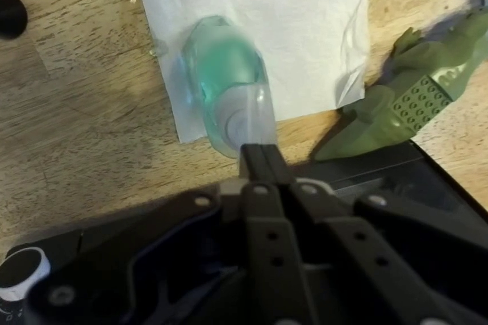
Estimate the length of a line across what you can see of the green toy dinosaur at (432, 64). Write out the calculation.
Physical span ≈ 12.7 cm
Endpoints: (361, 154), (474, 11)
Span in pixels = sqrt((474 - 361)^2 + (154 - 11)^2) = 182 px
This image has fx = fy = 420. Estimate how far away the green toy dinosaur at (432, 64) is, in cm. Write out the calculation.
Depth = focal length * physical span / span in pixels = 420 * 12.7 / 182 = 29.3 cm
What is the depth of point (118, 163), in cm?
36.7
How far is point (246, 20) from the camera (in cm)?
32.0
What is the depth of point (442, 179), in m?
0.30
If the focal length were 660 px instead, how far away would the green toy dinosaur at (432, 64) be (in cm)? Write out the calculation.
Depth = focal length * physical span / span in pixels = 660 * 12.7 / 182 = 46.1 cm
